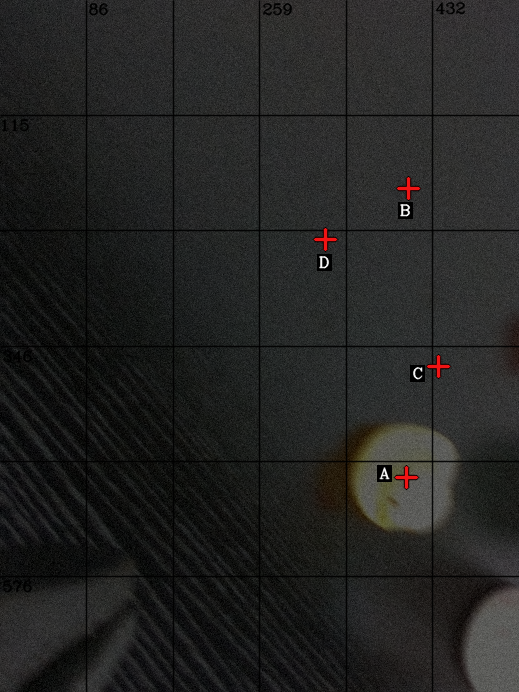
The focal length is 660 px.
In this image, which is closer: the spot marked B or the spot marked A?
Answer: The spot marked A
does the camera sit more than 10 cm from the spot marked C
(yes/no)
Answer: Yes
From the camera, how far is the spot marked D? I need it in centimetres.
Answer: 31.8 cm
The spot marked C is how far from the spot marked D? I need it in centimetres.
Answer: 9.0 cm
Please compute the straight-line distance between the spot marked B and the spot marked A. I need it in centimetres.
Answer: 14.9 cm
